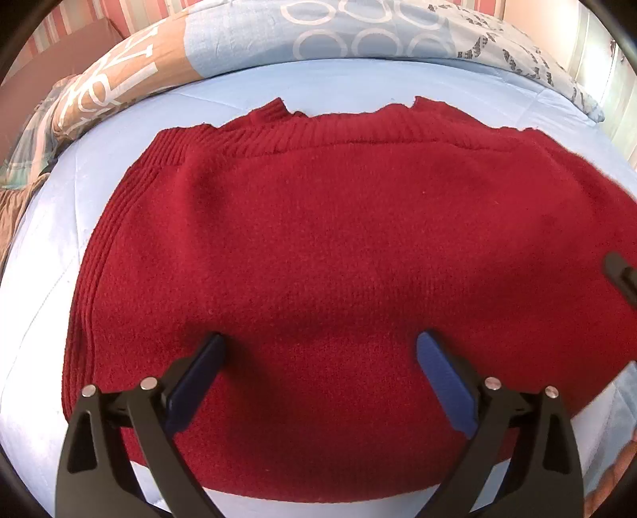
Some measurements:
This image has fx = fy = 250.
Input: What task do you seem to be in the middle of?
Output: I seem to be folding or arranging a piece of clothing on a bed.
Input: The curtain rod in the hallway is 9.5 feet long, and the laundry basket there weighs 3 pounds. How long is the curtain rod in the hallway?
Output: 9.5 feet
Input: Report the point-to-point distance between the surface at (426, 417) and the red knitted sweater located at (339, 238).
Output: 92 mm
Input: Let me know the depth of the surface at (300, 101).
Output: 234 mm
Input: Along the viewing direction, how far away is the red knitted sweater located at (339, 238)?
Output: 113 mm
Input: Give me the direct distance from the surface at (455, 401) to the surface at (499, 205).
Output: 118 mm
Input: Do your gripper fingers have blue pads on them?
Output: Yes, the gripper fingers have blue pads.
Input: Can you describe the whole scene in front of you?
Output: A red knitted garment lies partly folded on a pale blue padded surface that looks like a bed. Patterned bedding is bunched up behind it, with striped fabric or wall covering in the far corner. Dark gripper fingers with blue pads reach in from the bottom of the view.
